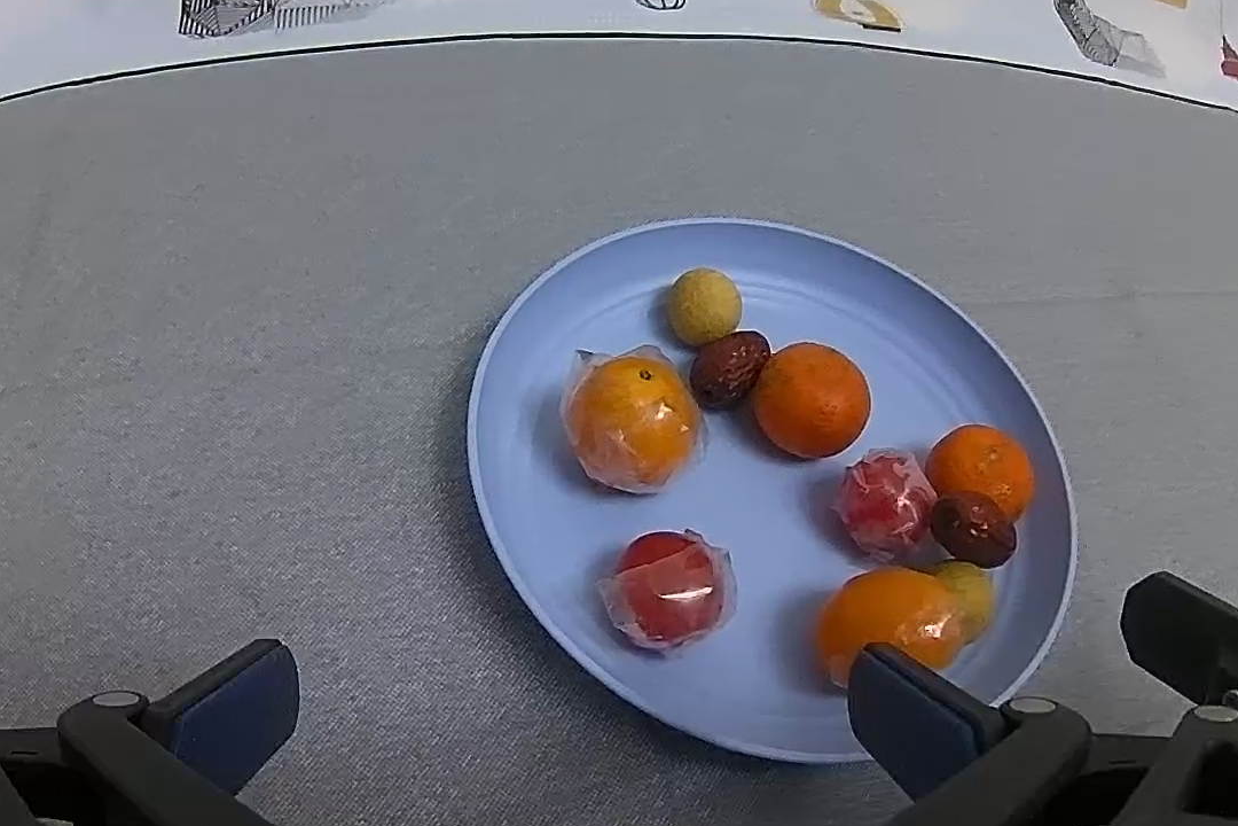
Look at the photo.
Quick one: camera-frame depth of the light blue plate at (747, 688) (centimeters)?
~22.9 cm

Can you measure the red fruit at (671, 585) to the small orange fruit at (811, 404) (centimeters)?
~8.1 cm

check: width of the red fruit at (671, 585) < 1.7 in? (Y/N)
Y

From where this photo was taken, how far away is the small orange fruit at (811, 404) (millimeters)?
~262 mm

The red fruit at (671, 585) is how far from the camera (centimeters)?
~22.1 cm

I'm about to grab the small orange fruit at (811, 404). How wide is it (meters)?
~0.038 m

